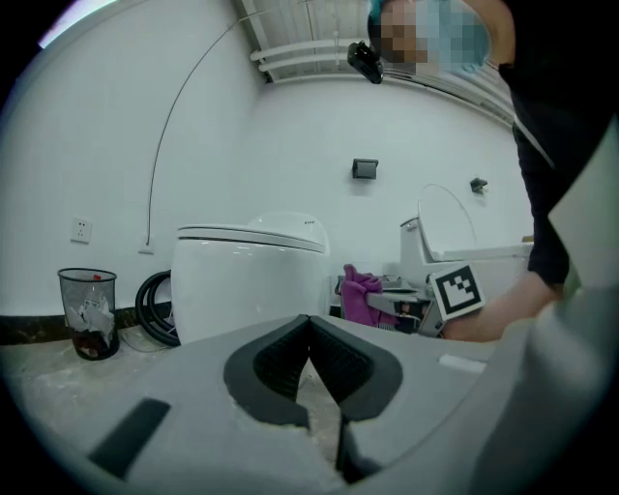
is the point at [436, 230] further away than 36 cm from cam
Yep

